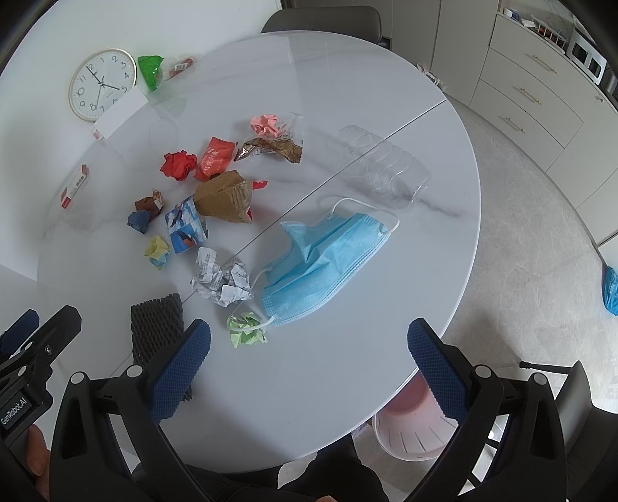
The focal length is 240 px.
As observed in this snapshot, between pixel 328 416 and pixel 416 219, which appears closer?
pixel 328 416

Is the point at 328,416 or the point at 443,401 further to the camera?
the point at 328,416

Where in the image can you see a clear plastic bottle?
[381, 164]

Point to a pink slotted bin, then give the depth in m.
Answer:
[415, 421], 0.483 m

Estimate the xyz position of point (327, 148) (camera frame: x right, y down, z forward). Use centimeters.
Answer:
(2.9, -15.8, 32.9)

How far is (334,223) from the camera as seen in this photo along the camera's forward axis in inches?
9.99

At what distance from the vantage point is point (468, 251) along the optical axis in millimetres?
249

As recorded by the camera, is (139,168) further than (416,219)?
Yes

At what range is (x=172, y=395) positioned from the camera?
68mm

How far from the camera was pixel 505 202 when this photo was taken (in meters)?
1.02

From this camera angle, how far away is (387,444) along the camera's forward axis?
36.4 centimetres

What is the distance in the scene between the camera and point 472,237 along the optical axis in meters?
0.25

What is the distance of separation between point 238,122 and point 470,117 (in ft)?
5.90

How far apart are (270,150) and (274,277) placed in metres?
0.20

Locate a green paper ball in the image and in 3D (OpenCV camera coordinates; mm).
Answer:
(247,329), at (-62, 75, 226)

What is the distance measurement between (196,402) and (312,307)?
0.19m

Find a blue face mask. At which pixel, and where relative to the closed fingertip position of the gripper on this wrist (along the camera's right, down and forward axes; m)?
[324, 262], offset (0.013, -0.029, 0.085)

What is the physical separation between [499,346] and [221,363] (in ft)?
3.90

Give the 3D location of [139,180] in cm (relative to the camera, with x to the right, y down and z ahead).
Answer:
(-34.0, -14.8, 37.6)

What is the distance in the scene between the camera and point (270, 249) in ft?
0.94

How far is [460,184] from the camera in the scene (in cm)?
28.2

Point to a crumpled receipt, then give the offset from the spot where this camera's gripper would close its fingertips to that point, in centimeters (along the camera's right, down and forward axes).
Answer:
(220, 280), offset (-9.2, -1.0, 10.6)
